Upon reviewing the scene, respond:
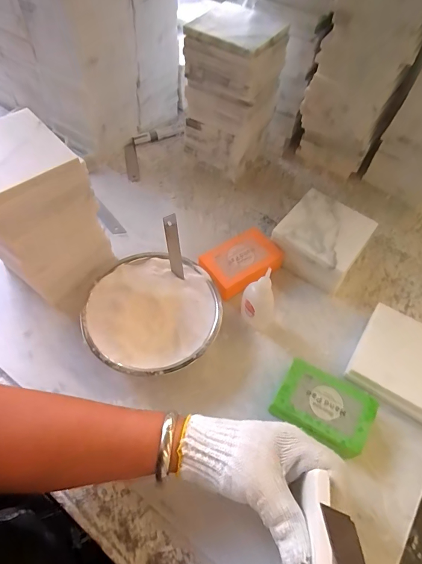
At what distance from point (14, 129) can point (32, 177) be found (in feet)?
0.231

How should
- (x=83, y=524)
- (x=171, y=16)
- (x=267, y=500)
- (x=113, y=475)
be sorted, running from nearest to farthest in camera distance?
(x=267, y=500) < (x=113, y=475) < (x=83, y=524) < (x=171, y=16)

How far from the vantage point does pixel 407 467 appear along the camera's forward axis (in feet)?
1.182

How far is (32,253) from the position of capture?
1.228 ft

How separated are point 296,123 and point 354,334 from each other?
14.29 inches

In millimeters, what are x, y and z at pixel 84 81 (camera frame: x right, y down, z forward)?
(-179, -284, 518)

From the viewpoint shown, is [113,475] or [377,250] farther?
[377,250]

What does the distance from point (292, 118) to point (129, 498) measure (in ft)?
1.883

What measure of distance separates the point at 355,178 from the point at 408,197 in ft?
0.290

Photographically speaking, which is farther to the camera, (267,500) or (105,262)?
(105,262)

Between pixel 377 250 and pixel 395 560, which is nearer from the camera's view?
pixel 395 560

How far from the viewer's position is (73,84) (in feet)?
1.725

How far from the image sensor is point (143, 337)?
0.397 m

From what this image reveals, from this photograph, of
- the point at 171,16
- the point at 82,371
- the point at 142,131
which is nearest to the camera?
the point at 82,371

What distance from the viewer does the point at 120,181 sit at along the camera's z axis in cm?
58.6

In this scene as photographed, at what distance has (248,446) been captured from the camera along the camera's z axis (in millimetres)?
292

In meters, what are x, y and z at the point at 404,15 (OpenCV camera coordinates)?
(0.215, -0.295, 0.403)

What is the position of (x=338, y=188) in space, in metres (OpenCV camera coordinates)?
(0.210, -0.155, 0.603)

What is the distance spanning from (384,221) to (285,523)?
45.0 cm

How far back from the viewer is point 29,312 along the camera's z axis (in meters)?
0.441

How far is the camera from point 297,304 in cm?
46.3

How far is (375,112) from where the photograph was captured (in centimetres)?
48.9

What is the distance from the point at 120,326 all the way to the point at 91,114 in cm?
35.9
